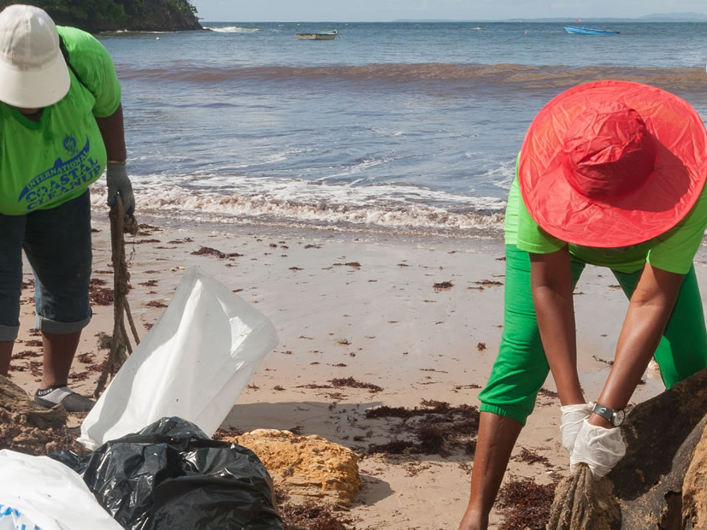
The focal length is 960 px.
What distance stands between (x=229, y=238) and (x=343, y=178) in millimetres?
3309

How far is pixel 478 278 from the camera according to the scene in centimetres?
669

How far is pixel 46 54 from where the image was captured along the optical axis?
3323 millimetres

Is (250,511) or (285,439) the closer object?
(250,511)

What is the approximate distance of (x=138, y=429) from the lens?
3.37m

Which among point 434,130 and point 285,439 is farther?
point 434,130

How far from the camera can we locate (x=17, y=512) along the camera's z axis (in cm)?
230

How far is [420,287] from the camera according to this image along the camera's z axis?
6.38 m

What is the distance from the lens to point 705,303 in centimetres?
593

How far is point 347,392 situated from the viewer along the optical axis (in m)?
4.56

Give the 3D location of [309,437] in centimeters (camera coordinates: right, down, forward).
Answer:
(-17, 66, 362)

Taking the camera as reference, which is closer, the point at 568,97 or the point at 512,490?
the point at 568,97

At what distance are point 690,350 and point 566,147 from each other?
814 millimetres

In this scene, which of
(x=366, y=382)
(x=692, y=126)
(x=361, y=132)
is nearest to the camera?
(x=692, y=126)

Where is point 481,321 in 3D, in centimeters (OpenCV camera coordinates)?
(75, 34, 564)

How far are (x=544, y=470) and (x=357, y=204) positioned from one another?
6.07 meters

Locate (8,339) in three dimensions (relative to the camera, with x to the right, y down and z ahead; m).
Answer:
(-1.37, 0.30, 3.81)

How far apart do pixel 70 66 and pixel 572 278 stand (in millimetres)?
2165

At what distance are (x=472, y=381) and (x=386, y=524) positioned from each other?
1.62 metres

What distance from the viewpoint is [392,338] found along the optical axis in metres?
5.33

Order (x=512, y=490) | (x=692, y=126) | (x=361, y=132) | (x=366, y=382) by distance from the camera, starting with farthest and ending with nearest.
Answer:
(x=361, y=132) → (x=366, y=382) → (x=512, y=490) → (x=692, y=126)

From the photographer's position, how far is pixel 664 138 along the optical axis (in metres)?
2.57

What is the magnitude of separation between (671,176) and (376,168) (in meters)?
9.36
